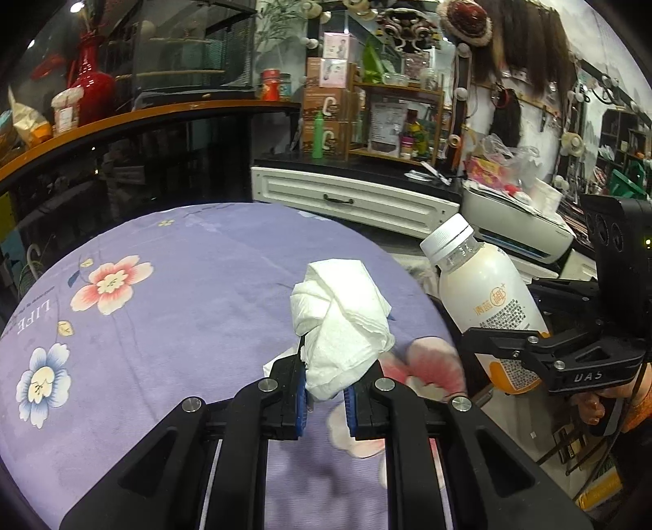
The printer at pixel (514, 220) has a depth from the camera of 57.0 cm.
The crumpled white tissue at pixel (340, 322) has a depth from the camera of 8.9 cm.
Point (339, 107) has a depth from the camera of 89.1 cm.
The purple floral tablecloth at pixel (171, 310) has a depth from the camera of 25.9 cm.
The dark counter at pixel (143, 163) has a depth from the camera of 129.7 cm.
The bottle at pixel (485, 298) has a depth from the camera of 13.1 cm.
